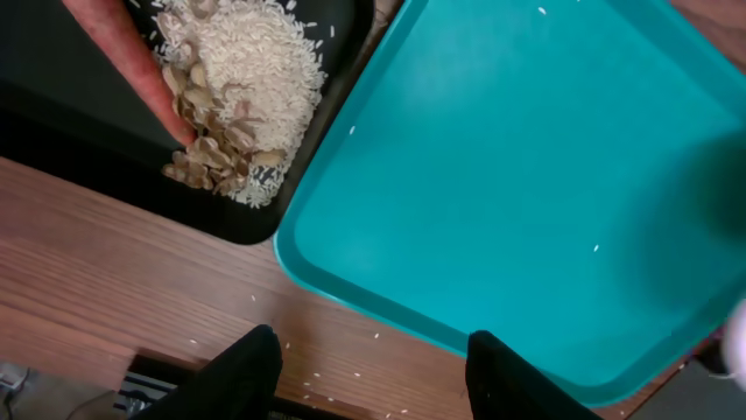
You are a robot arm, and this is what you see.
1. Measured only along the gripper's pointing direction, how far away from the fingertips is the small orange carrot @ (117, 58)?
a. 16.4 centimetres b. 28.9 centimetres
a
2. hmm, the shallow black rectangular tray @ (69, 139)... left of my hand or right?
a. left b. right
a
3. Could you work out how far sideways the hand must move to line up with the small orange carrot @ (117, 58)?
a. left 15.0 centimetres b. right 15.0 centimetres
a
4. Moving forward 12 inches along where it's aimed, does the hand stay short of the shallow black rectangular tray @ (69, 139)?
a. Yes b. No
b
